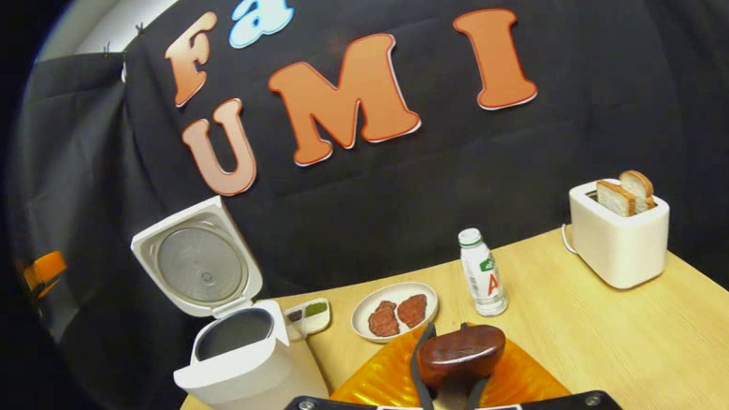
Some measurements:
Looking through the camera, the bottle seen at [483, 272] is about 429 mm away.
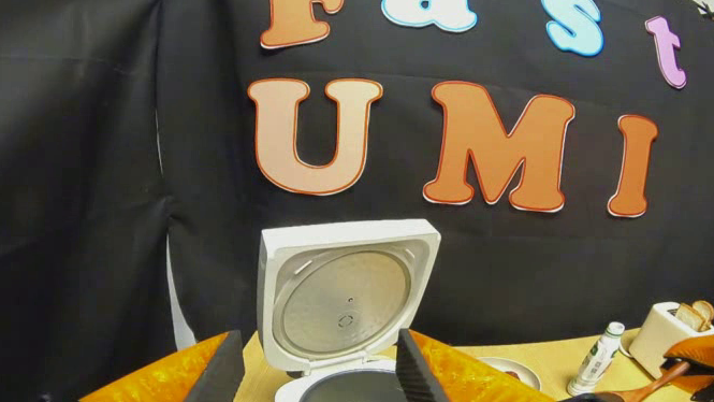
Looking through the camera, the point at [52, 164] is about 440 mm away.
